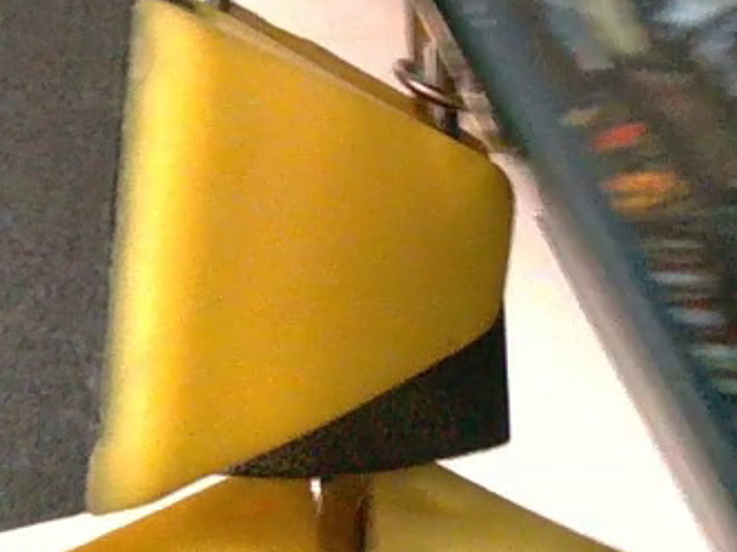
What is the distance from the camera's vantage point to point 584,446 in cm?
17.0

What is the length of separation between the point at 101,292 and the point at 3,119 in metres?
0.013

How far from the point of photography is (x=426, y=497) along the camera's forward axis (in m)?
0.084

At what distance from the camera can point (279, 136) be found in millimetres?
60

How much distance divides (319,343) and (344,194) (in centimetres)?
1.1

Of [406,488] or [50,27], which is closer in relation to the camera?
[50,27]

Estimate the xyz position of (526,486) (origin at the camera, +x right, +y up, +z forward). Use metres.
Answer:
(0.031, -0.041, 0.176)

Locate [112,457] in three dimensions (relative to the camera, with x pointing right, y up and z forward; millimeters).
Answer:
(-17, -12, 60)

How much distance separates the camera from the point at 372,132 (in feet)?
0.216

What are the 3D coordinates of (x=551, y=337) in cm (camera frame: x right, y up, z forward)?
(3.5, -1.1, 17.3)

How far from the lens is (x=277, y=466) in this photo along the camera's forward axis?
79 millimetres

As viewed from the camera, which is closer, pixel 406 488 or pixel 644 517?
pixel 406 488

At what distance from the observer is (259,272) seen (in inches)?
2.39

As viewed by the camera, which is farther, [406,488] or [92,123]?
[406,488]

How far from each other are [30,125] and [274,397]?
26mm

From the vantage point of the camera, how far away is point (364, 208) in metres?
0.067

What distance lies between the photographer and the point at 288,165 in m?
0.061

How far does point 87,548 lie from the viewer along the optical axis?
73 millimetres

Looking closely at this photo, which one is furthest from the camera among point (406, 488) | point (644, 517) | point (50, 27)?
point (644, 517)

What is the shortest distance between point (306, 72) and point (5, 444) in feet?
0.107

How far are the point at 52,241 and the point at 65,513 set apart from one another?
0.064ft

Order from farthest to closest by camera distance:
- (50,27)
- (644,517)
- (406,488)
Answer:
(644,517)
(406,488)
(50,27)
